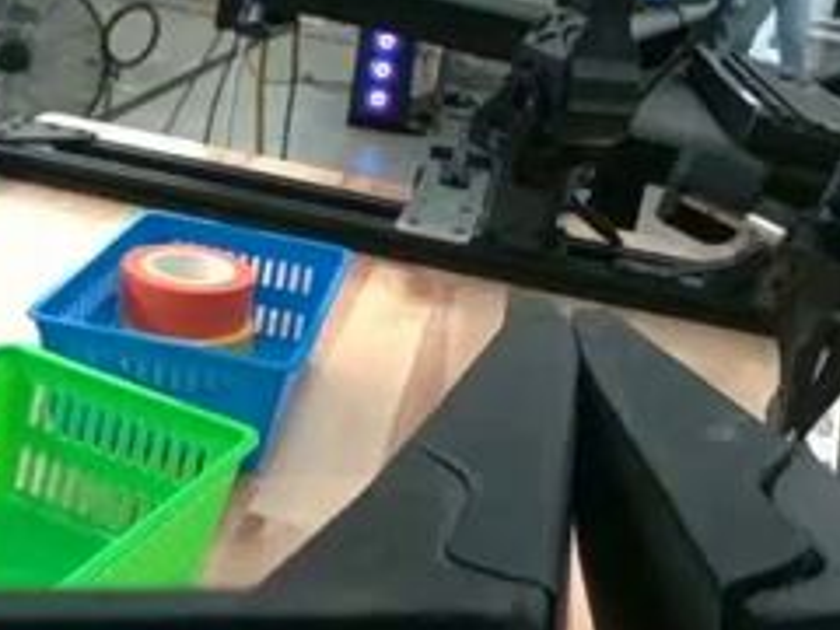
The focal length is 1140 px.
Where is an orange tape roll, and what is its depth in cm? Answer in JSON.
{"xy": [187, 285], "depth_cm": 53.1}
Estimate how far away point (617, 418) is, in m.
0.08
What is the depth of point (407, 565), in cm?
6.1
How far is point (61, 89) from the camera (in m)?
3.21
